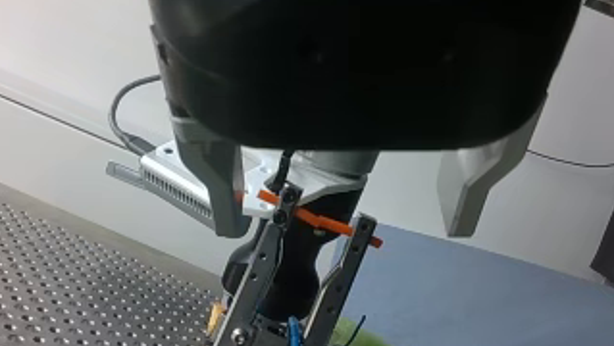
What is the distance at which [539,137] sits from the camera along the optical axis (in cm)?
129.4

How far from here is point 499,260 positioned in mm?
1080

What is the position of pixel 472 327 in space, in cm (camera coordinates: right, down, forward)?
(22.5, 21.1, 79.3)

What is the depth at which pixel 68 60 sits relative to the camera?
1.326 metres

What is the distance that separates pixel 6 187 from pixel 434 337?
0.540 m

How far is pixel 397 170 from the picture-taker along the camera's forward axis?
1.227m

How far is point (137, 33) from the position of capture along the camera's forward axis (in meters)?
1.303

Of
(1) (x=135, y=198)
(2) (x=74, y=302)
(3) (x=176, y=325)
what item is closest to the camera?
(2) (x=74, y=302)

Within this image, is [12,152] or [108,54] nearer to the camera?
[12,152]

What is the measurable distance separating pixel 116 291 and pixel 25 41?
1.040m

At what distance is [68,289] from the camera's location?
456mm

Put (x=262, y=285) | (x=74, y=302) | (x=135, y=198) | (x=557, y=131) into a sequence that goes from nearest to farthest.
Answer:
(x=262, y=285)
(x=74, y=302)
(x=135, y=198)
(x=557, y=131)

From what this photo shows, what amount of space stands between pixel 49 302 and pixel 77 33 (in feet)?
3.403

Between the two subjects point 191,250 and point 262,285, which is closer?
point 262,285

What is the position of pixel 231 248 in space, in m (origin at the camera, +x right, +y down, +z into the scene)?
(-0.144, 0.145, 1.111)

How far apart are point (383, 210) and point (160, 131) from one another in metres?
0.524

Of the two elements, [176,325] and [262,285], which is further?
[176,325]

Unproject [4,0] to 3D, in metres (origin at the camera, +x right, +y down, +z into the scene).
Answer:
(-0.675, -0.384, 1.318)

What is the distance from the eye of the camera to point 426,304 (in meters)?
0.825

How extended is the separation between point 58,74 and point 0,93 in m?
0.227

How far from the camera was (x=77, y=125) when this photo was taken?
1114mm

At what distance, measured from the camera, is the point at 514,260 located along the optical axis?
1103mm

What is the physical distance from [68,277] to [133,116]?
884 mm
